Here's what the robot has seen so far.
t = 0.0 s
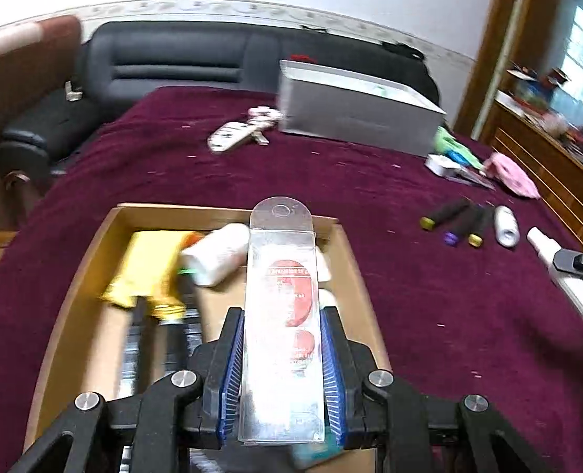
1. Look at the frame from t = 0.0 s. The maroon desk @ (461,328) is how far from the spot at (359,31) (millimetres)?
1691
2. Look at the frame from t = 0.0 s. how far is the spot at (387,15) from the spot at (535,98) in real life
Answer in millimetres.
897
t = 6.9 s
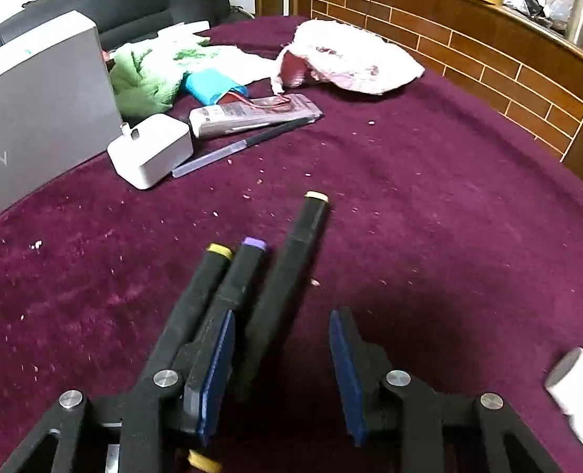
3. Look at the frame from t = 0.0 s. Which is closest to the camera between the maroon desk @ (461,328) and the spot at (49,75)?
maroon desk @ (461,328)
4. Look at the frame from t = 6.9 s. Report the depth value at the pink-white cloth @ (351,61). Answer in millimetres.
243
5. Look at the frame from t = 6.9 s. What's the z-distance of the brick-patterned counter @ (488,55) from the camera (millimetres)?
585
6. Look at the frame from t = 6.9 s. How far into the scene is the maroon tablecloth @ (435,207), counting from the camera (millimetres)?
190
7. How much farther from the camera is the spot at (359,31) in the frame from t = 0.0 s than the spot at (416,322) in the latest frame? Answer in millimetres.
1307
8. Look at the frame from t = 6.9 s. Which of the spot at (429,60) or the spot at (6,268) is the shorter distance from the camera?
spot at (6,268)
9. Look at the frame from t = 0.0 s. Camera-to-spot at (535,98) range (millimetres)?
991
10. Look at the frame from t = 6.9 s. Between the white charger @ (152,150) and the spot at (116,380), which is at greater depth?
white charger @ (152,150)
